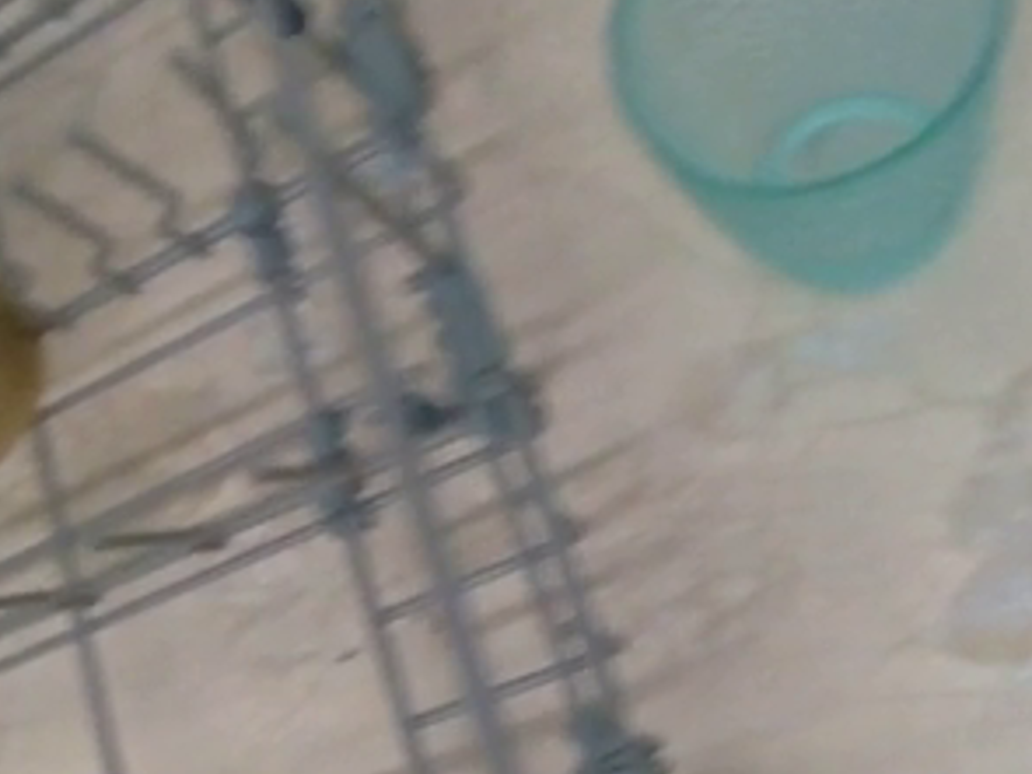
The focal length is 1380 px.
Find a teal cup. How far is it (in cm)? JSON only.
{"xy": [816, 47], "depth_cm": 33.5}
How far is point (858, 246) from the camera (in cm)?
30.5
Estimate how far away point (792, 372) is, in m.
0.355
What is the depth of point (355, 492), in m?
0.363
